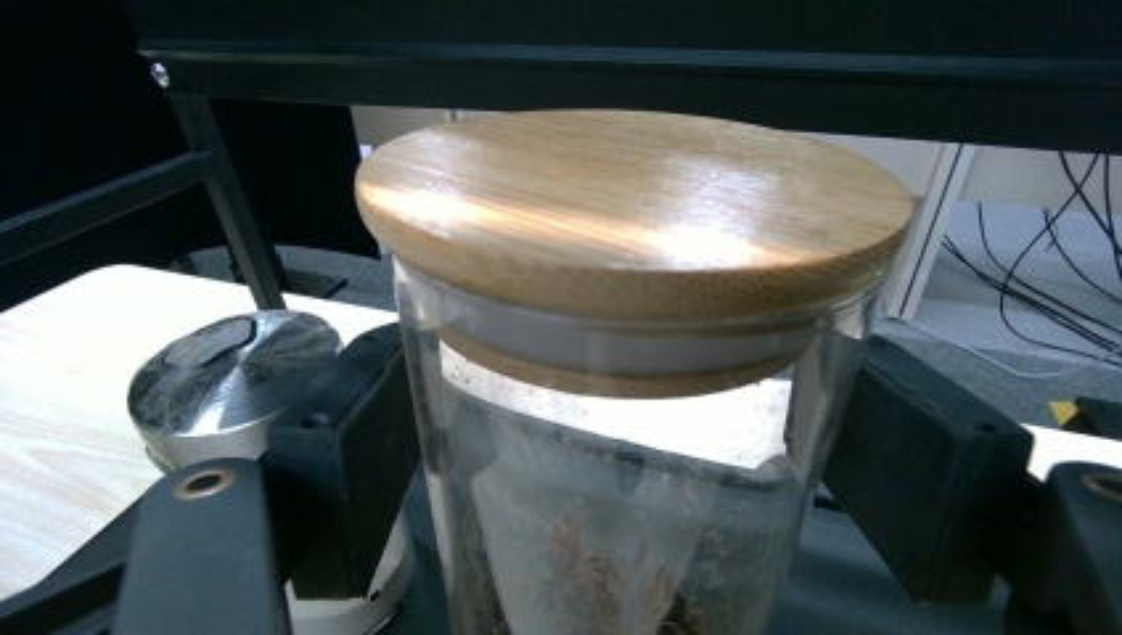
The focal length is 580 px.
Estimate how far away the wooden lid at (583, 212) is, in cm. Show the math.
Actual size ≈ 4.9 cm
Edges: (359, 196), (903, 235)
Size in the image = sqrt((903 - 359)^2 + (235 - 196)^2) = 545 px
Depth = focal length * actual size / size in the image = 580 * 4.9 / 545 = 5.2 cm
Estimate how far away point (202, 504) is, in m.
0.06
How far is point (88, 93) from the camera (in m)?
1.01
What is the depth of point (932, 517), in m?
0.07
